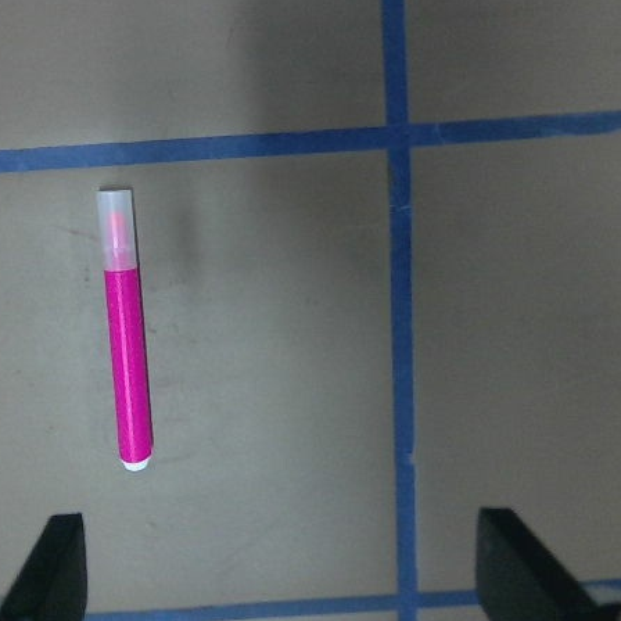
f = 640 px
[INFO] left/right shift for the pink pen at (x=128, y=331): Left: 2.3 inches
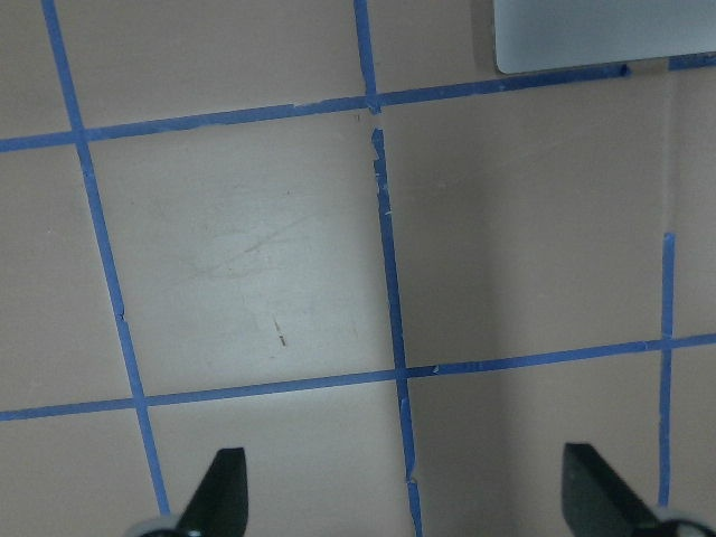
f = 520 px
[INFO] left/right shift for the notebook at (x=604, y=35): Right: 6.8 inches
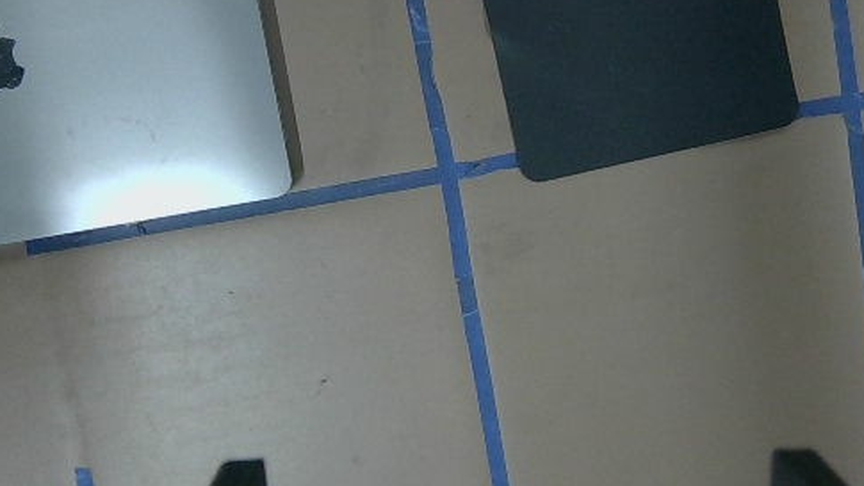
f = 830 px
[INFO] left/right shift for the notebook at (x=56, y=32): Left: 9.4 inches
